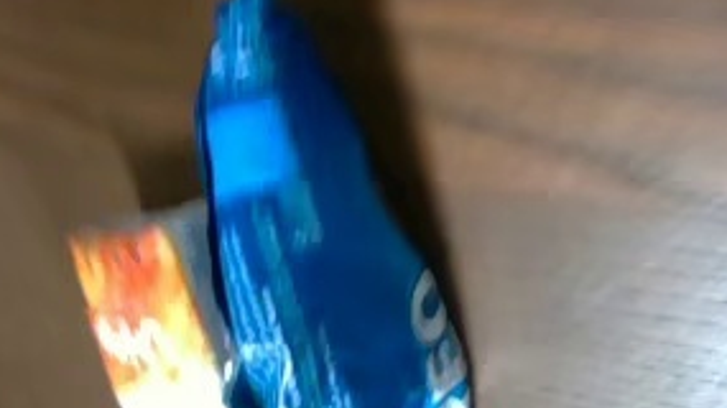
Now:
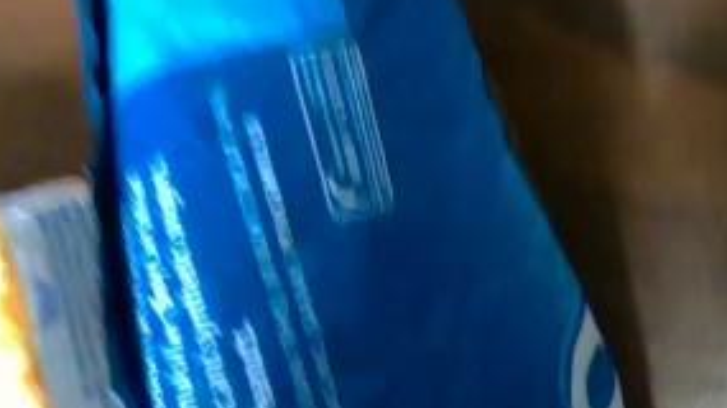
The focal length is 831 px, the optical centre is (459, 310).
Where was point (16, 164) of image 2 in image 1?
[165, 193]
